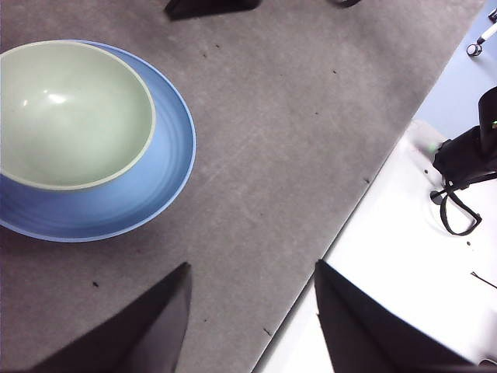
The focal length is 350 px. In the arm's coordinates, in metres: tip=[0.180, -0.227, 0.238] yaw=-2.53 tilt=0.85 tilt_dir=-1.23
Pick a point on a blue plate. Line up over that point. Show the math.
Blue plate: at (107, 210)
Spot straight below the gripper: (185, 326)
Offset right in the picture ≈ -0.074 m
Offset up in the picture ≈ 0.084 m
Picture right, in the arm's axes = (cos(yaw), sin(yaw)) = (cos(-2.53), sin(-2.53)) = (-0.819, -0.574)
Picture up, in the arm's axes = (-sin(yaw), cos(yaw)) = (0.574, -0.819)
Move = offset right · picture right + offset up · picture up = -0.074 · (-0.819, -0.574) + 0.084 · (0.574, -0.819) = (0.109, -0.026) m
New position = tip + move = (0.180, -0.227) + (0.109, -0.026) = (0.289, -0.253) m
Distance to move = √(0.109² + (-0.026)²) = 0.112 m
Lined up already (within 0.02 m)? 0.112 ≥ 0.02, so no
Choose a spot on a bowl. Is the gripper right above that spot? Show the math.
Bowl: at (78, 118)
Spot straight below the gripper: (185, 326)
Offset right in the picture ≈ -0.108 m
Offset up in the picture ≈ 0.159 m
Picture right, in the arm's axes = (cos(yaw), sin(yaw)) = (cos(-2.53), sin(-2.53)) = (-0.819, -0.574)
Picture up, in the arm's axes = (-sin(yaw), cos(yaw)) = (0.574, -0.819)
Move = offset right · picture right + offset up · picture up = -0.108 · (-0.819, -0.574) + 0.159 · (0.574, -0.819) = (0.180, -0.068) m
New position = tip + move = (0.180, -0.227) + (0.180, -0.068) = (0.360, -0.295) m
Distance to move = √(0.180² + (-0.068)²) = 0.192 m
Lined up (within 0.02 m)? 0.192 ≥ 0.02, so no
